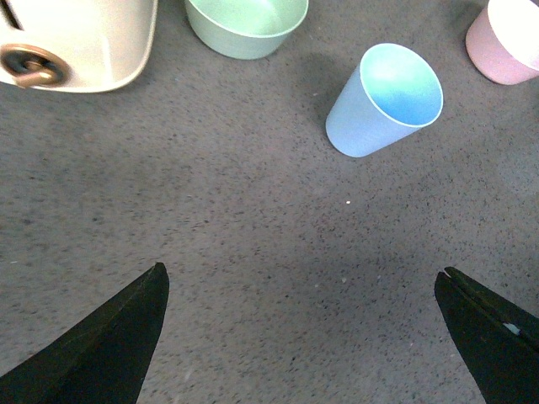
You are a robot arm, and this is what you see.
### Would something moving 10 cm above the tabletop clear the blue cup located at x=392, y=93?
Yes

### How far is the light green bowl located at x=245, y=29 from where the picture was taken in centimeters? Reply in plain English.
About 33.6 cm from the camera.

